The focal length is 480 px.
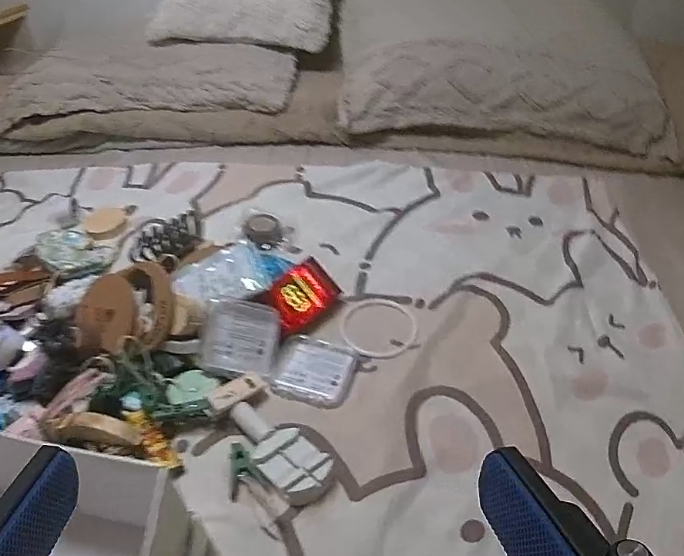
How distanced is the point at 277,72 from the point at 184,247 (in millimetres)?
495

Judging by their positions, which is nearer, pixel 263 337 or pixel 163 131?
pixel 263 337

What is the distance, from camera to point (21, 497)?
73mm

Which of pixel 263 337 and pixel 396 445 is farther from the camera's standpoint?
pixel 263 337

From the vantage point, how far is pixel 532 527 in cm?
8.3

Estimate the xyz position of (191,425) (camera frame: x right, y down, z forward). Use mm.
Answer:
(-134, 132, 397)

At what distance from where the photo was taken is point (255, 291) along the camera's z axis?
459mm

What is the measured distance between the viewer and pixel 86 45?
2.890 feet

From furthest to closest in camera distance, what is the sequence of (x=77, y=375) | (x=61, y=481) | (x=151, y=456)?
(x=77, y=375), (x=151, y=456), (x=61, y=481)

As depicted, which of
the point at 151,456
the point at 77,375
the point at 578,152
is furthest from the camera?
the point at 578,152

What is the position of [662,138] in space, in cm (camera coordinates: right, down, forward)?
(65.7, -29.0, 77.6)

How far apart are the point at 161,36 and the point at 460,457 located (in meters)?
0.97

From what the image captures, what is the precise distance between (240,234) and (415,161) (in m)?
0.34

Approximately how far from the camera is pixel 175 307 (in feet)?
1.43

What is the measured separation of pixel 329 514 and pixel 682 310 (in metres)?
0.51

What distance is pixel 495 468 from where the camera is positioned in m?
0.10

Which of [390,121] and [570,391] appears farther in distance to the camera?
[390,121]

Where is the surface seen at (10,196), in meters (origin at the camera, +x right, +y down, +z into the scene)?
(-0.604, -0.165, 0.716)

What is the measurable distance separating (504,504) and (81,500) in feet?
1.05

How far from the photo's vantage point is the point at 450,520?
330mm

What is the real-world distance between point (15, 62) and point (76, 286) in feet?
3.90

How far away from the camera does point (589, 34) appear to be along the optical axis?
2.718 feet

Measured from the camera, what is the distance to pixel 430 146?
0.83 m
